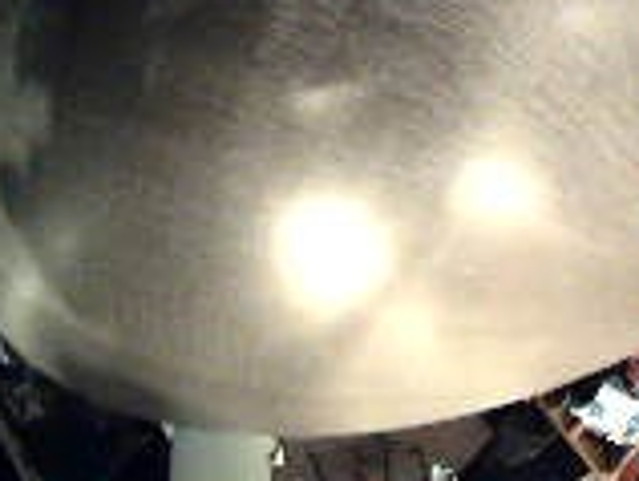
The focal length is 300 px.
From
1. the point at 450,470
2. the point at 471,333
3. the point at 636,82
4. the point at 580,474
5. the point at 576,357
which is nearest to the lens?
the point at 636,82

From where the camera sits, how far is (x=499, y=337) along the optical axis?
163 mm

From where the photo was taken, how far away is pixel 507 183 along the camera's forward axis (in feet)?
0.364

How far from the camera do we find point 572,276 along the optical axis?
0.142 metres

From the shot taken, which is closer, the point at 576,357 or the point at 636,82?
the point at 636,82

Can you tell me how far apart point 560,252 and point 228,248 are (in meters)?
0.164

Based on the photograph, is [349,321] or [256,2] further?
[349,321]

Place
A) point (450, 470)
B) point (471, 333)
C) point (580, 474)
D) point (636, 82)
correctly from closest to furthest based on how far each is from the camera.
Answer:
1. point (636, 82)
2. point (471, 333)
3. point (580, 474)
4. point (450, 470)

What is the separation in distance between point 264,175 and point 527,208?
11.3 cm

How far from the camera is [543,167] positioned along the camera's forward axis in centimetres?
10.6

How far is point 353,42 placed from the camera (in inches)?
3.48

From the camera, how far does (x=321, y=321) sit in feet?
0.479

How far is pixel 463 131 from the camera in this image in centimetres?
10.1

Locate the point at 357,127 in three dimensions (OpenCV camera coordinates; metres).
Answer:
(0.011, -0.038, 0.103)

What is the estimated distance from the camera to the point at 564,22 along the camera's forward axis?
7.3 cm

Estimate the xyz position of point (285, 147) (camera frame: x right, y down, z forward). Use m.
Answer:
(-0.013, -0.030, 0.107)

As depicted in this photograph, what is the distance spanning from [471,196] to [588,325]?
0.180m

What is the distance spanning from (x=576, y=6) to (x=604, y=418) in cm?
137.6

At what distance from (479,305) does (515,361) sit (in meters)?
0.081

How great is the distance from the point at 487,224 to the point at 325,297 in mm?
79

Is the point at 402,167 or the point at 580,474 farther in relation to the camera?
the point at 580,474

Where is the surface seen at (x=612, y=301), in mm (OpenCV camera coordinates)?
(220, 60, 162)

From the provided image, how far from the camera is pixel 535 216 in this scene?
12.0 cm
